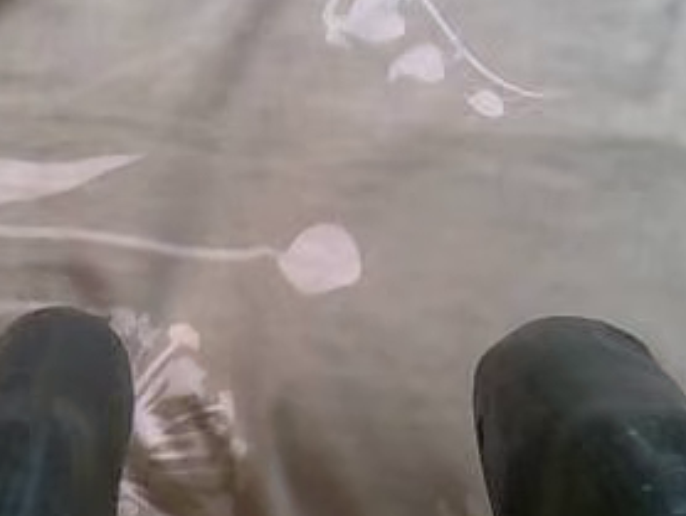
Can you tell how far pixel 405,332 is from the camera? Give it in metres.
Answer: 0.273
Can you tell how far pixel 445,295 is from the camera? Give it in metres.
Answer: 0.276
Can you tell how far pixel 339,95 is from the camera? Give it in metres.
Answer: 0.288
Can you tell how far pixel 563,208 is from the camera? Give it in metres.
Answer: 0.287
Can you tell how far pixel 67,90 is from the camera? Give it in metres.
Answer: 0.276
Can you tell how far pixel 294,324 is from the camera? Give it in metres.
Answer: 0.271
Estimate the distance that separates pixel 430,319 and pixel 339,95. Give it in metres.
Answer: 0.070
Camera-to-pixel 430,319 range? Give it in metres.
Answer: 0.274
